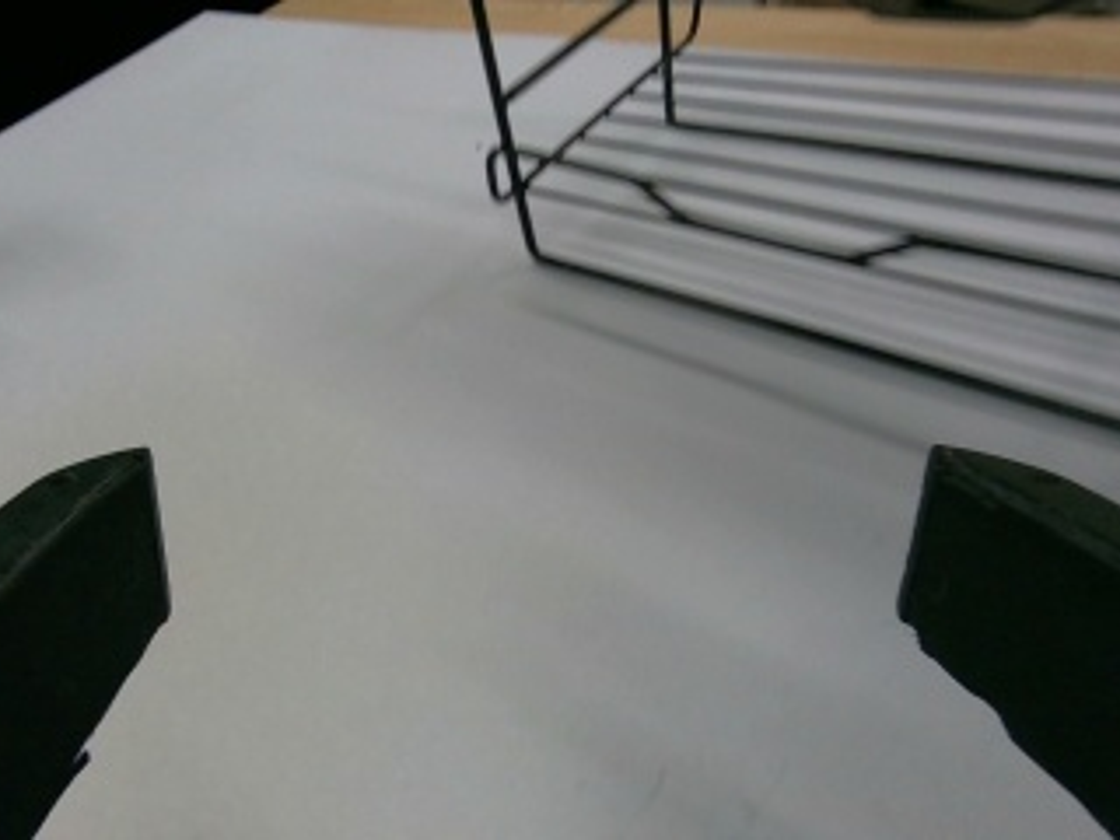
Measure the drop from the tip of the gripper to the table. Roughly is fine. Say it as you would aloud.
Four inches
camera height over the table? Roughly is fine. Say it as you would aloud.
Seven inches
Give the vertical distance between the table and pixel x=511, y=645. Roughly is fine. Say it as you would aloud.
Zero inches
